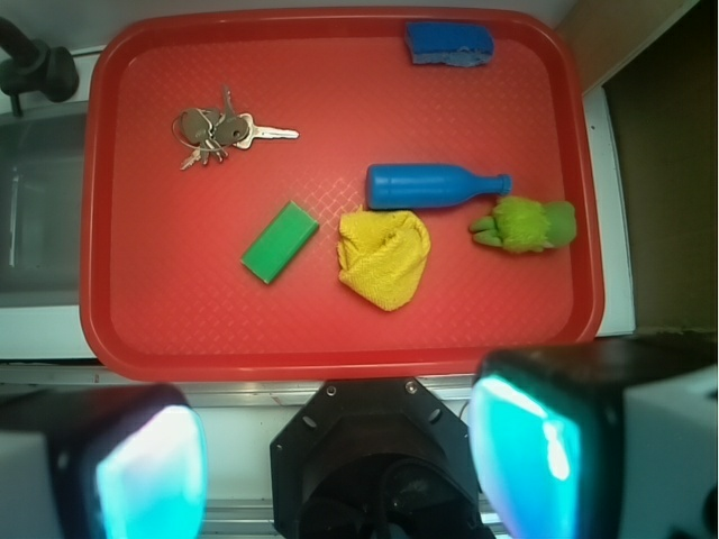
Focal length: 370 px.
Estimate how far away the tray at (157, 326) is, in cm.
29.7
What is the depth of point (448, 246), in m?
0.299
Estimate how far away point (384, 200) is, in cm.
27.0
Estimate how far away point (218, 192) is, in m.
0.300
